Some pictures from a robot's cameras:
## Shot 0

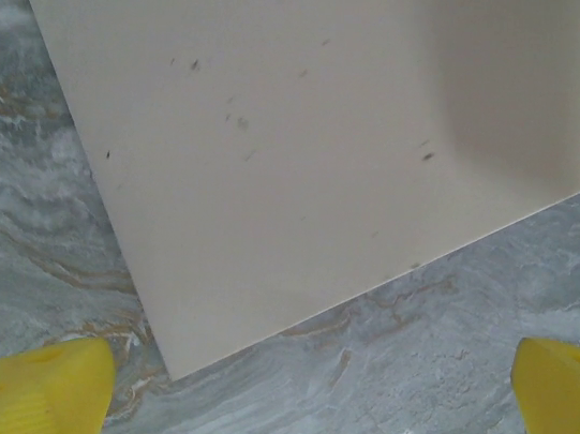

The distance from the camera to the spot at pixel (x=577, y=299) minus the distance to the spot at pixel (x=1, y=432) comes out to twenty-seven centimetres.
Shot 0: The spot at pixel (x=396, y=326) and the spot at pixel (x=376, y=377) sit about four centimetres from each other.
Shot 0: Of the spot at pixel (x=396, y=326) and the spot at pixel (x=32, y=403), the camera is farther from the spot at pixel (x=396, y=326).
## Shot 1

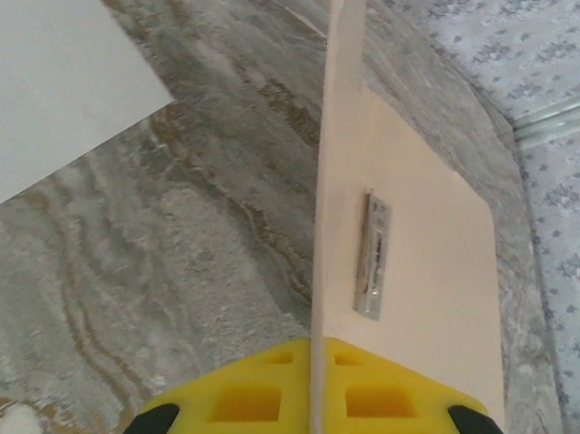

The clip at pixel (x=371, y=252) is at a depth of thirty-one centimetres.
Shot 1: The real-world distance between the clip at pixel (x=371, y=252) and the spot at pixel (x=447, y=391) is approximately twenty-five centimetres.
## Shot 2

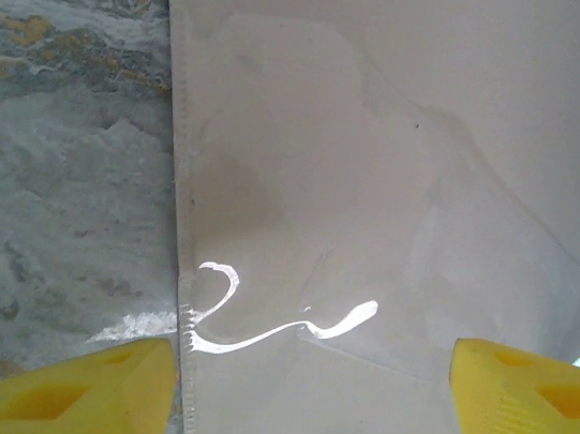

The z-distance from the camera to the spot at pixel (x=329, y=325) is fourteen centimetres.
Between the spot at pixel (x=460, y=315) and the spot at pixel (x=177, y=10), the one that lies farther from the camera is the spot at pixel (x=460, y=315).
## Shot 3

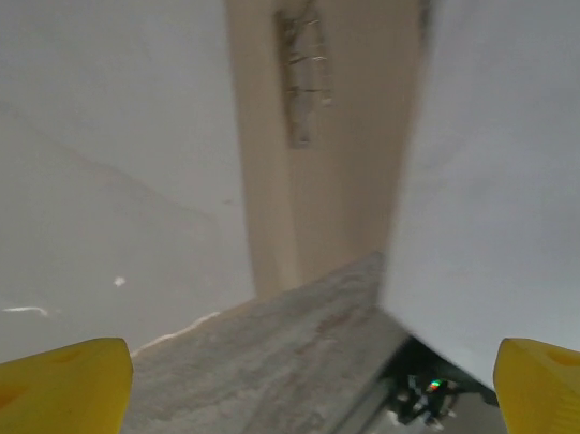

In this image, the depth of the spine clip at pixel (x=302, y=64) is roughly thirty-three centimetres.
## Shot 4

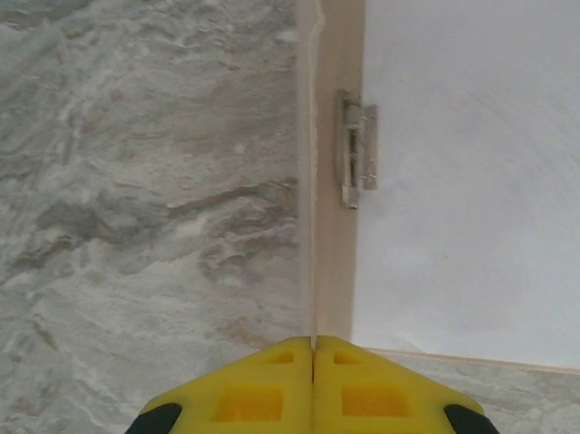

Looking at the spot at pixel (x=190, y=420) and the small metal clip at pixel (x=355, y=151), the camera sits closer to the spot at pixel (x=190, y=420).
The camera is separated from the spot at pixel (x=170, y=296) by thirty-seven centimetres.
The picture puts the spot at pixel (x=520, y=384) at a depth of twenty-six centimetres.
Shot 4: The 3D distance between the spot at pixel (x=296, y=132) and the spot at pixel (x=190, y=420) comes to thirty-one centimetres.
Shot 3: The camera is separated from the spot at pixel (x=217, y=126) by twenty-seven centimetres.
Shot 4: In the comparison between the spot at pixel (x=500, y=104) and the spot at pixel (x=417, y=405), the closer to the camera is the spot at pixel (x=417, y=405).
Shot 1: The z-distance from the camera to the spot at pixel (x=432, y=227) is thirty-nine centimetres.
